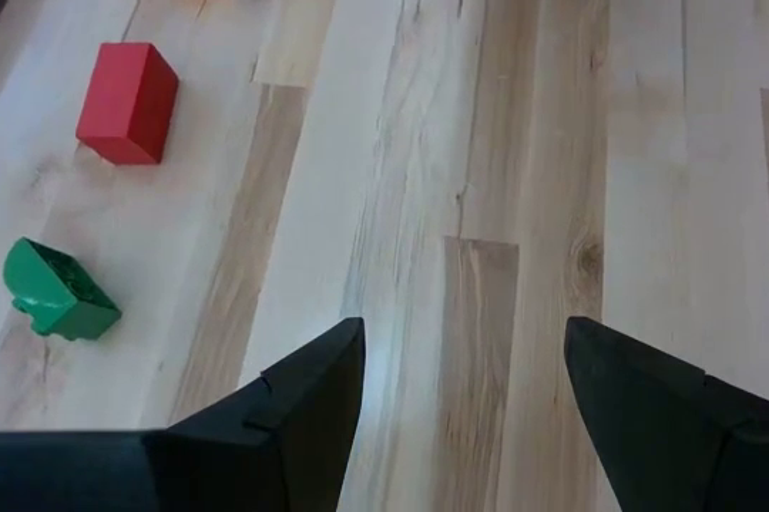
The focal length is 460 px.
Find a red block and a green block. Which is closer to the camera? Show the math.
Red block: pixel (127, 101), depth ≈ 24.3 cm
Green block: pixel (59, 290), depth ≈ 21.1 cm
Comparison: 21.1 < 24.3
Answer: green block
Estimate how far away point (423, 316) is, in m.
0.234
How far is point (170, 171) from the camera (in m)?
0.263
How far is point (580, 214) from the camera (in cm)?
24.7
